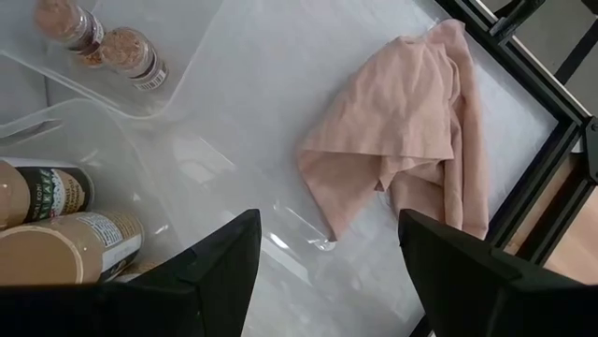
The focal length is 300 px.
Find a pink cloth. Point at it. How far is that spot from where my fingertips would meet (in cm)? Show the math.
Where the fingertips would meet: at (334, 221), depth ≈ 10.9 cm
Pink cloth: at (411, 140), depth ≈ 27.3 cm
Ahead = object depth - fingertip depth = 27.3 - 10.9 = 16.4 cm
Right of the fingertips ≈ 8.5 cm
Down from the fingertips ≈ -4.4 cm
Total distance = √(ahead² + right² + down²) = √(16.4² + 8.5² + (-4.4)²) = 19.0 cm
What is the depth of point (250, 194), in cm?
31.1
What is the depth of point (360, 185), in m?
0.301
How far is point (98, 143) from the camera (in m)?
0.288
